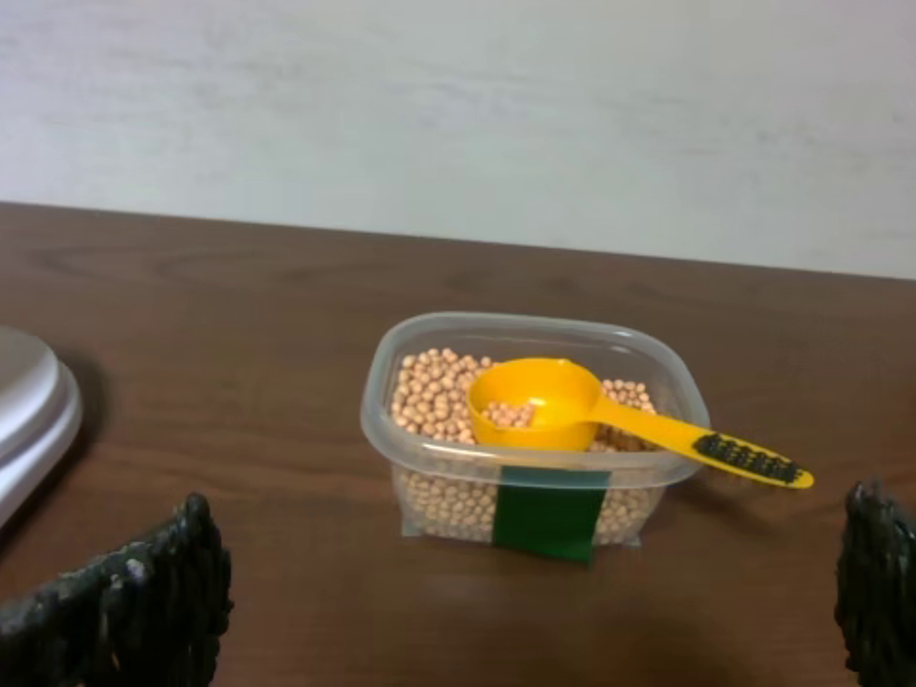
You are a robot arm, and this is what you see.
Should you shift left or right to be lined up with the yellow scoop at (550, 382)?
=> Pretty sure it's right.
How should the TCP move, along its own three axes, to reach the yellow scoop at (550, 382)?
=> It's 1.4 centimetres right, 8.4 centimetres down and 21.6 centimetres forward in the gripper's frame.
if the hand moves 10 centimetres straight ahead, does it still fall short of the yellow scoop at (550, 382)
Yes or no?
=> yes
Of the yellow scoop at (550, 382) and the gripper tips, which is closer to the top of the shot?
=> The yellow scoop at (550, 382) is closer to the top edge than the gripper tips.
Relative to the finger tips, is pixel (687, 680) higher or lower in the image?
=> Pixel (687, 680) is lower in the image.
